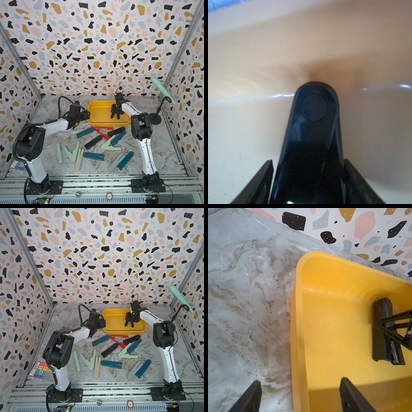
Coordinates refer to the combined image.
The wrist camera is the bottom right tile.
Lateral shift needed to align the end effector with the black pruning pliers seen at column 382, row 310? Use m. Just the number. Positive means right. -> 0.179
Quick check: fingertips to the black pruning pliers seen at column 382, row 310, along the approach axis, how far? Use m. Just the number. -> 0.172
